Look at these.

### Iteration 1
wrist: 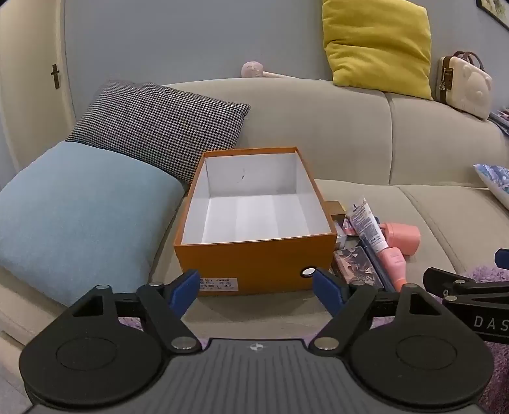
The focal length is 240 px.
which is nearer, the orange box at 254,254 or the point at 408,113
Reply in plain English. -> Of the orange box at 254,254 and the point at 408,113, the shallower in depth is the orange box at 254,254.
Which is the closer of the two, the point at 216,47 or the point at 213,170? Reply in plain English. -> Out of the point at 216,47 and the point at 213,170, closest to the camera is the point at 213,170.
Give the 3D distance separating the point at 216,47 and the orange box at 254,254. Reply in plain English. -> The point at 216,47 and the orange box at 254,254 are 74.0 cm apart.
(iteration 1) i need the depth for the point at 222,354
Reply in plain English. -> From the lens, the point at 222,354 is about 5.6 cm away.

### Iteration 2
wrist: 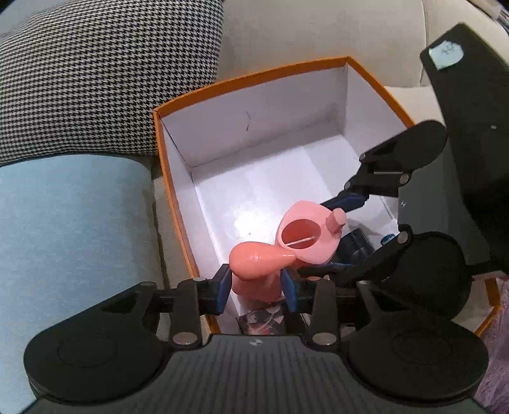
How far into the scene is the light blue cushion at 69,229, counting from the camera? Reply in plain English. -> Seen from the camera, the light blue cushion at 69,229 lies at a depth of 16.0 cm.
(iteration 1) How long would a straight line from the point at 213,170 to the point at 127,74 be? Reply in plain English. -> Measured in 3D, the distance from the point at 213,170 to the point at 127,74 is 61.6 cm.
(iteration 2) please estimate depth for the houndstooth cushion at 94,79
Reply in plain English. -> Measured from the camera, the houndstooth cushion at 94,79 is 19.1 cm away.
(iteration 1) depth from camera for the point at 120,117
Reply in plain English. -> The photo places the point at 120,117 at a depth of 54.8 cm.
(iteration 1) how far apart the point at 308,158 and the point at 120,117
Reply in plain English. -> The vector from the point at 308,158 to the point at 120,117 has a length of 53.8 cm.
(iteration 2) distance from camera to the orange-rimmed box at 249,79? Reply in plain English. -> The orange-rimmed box at 249,79 is at a depth of 20.1 cm.
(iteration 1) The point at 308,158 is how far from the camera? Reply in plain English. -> From where the picture was taken, the point at 308,158 is about 67.6 cm away.
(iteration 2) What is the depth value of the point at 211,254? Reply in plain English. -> The camera's distance to the point at 211,254 comes out to 20.9 cm.
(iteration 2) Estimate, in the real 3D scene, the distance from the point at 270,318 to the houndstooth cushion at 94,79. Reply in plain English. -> The direct distance between the point at 270,318 and the houndstooth cushion at 94,79 works out to 31.2 cm.
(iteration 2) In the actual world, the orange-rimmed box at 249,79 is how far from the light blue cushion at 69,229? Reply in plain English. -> A string stretched from the orange-rimmed box at 249,79 to the light blue cushion at 69,229 would measure 21.5 cm.
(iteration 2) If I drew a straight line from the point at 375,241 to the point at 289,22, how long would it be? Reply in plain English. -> The actual distance between the point at 375,241 and the point at 289,22 is close to 33.7 cm.
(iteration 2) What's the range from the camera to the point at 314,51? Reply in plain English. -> The photo places the point at 314,51 at a depth of 32.1 cm.
